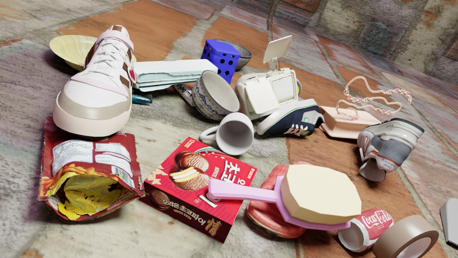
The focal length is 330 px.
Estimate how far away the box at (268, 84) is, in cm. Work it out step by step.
Opposite edges: (235, 90), (294, 70)
Real size ≈ 14.4 cm
Apparent size = √((294 − 235)² + (90 − 70)²) = 62 px
Distance = focal length × real size ÷ apparent size = 330 × 14.4 ÷ 62 = 76.6 cm
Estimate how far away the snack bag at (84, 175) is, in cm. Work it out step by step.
Opposite edges: (38, 184), (143, 184)
Real size ≈ 14.8 cm
Apparent size = 143 − 38 = 105 px
Distance = focal length × real size ÷ apparent size = 330 × 14.8 ÷ 105 = 46.5 cm
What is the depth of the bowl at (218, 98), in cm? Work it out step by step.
Opposite edges: (201, 74), (238, 111)
Real size ≈ 11.6 cm
Apparent size = √((238 − 201)² + (111 − 74)²) = 52 px
Distance = focal length × real size ÷ apparent size = 330 × 11.6 ÷ 52 = 73.6 cm
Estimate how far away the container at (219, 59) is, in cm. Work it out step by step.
Opposite edges: (202, 52), (236, 65)
Real size ≈ 9.9 cm
Apparent size = √((236 − 202)² + (65 − 52)²) = 36 px
Distance = focal length × real size ÷ apparent size = 330 × 9.9 ÷ 36 = 90.8 cm
